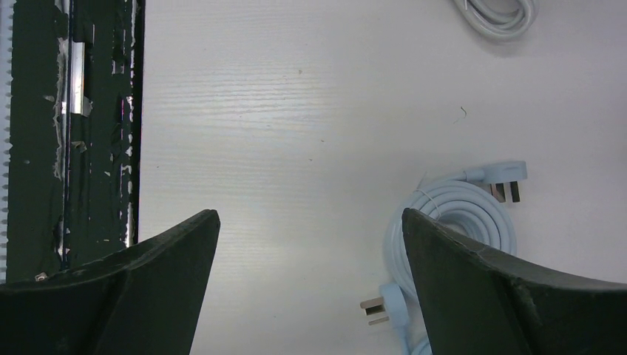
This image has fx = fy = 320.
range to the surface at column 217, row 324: 29 cm
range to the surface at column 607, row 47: 30 cm
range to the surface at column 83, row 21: 30 cm
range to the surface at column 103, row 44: 30 cm
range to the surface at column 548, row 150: 30 cm
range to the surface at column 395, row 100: 30 cm
